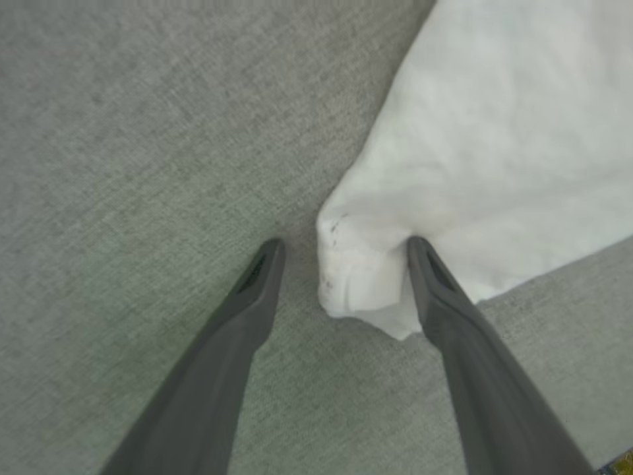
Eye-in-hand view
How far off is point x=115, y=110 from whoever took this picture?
7.7 centimetres

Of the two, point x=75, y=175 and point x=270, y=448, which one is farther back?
point x=270, y=448

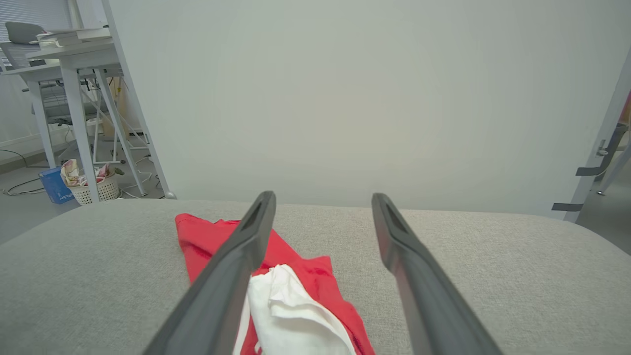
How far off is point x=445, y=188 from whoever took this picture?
60.4 centimetres

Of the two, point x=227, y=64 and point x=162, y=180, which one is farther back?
point x=162, y=180

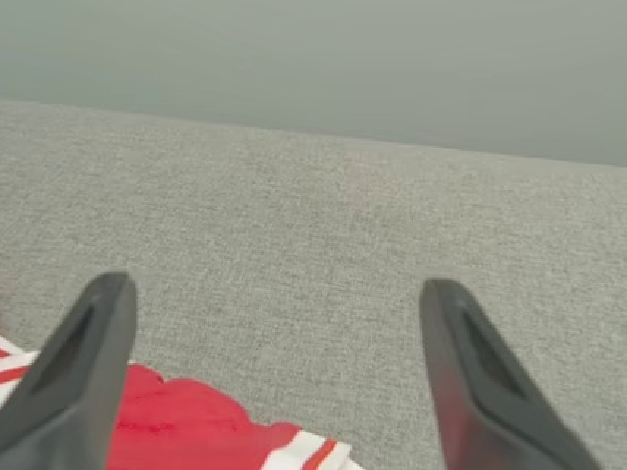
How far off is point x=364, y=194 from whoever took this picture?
36.3 centimetres

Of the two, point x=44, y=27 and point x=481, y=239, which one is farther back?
point x=44, y=27

